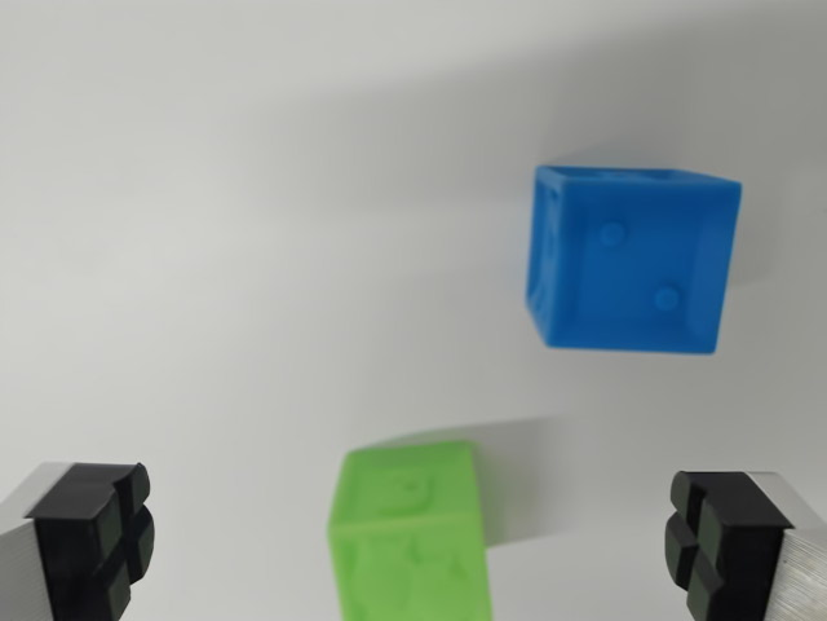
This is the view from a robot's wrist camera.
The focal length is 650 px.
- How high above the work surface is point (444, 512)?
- around 50 mm
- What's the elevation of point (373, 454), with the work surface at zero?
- around 0 mm
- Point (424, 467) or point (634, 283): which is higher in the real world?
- point (634, 283)
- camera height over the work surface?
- around 251 mm
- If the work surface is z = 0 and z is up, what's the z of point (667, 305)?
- around 53 mm
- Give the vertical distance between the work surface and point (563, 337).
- around 54 mm
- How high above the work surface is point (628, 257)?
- around 53 mm
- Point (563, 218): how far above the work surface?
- around 52 mm
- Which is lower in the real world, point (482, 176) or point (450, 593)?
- point (482, 176)
